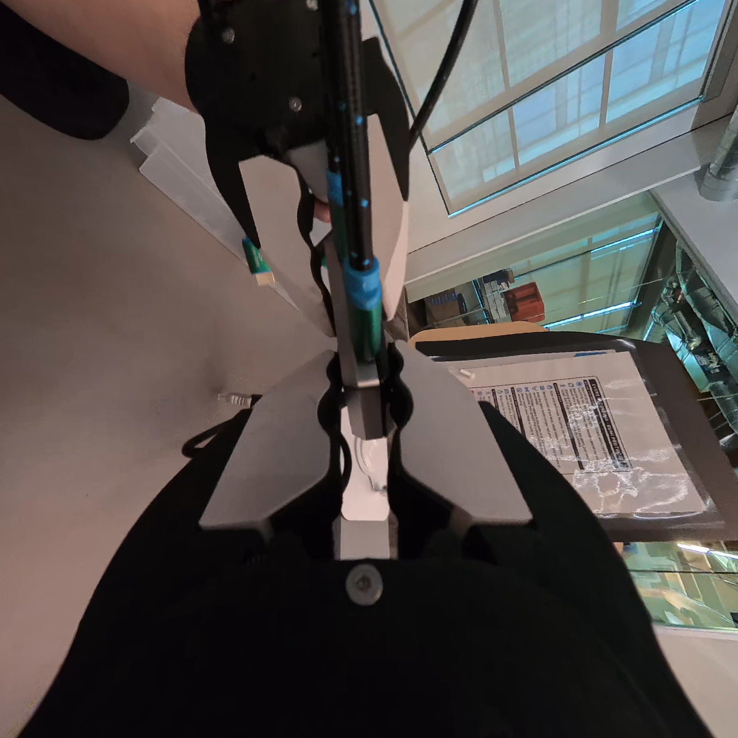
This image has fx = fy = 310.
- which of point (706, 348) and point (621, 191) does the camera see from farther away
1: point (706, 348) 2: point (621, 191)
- 1: point (706, 348)
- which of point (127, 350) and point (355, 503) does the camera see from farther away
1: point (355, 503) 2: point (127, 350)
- 1: point (355, 503)
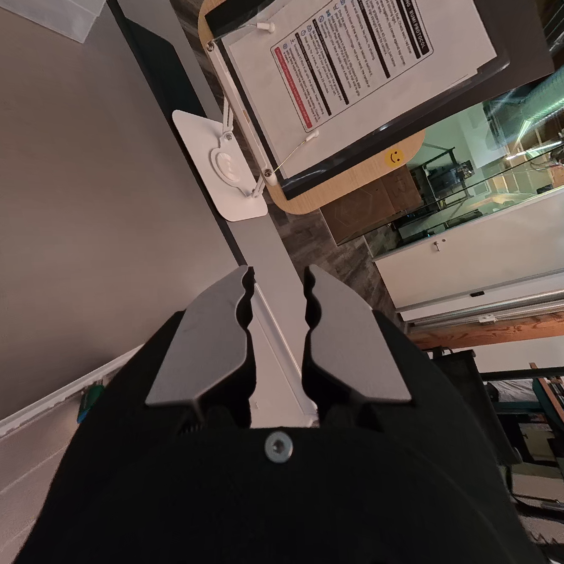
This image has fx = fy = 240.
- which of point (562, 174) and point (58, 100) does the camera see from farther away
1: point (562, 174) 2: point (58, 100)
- 1: point (562, 174)
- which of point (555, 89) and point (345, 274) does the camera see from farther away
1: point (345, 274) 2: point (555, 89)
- 2: point (555, 89)
